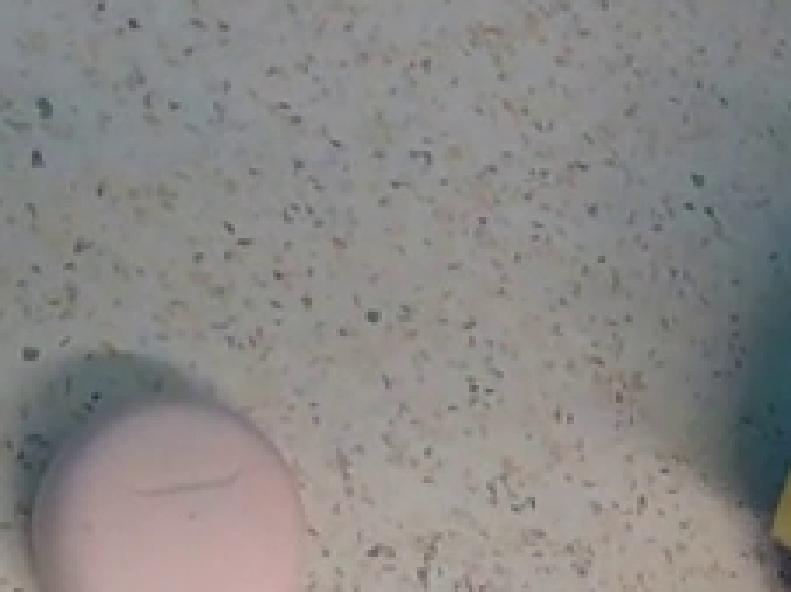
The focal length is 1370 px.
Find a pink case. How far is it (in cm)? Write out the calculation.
Pixel: (169, 534)
Edge pixels: (29, 527), (306, 527)
Size in pixels = 306 - 29 = 277 px
Real size ≈ 4.9 cm
Depth = focal length × real size / size in pixels = 1370 × 4.9 / 277 = 24.2 cm
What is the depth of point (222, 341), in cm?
27.7
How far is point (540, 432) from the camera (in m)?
0.31
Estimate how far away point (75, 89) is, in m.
0.28
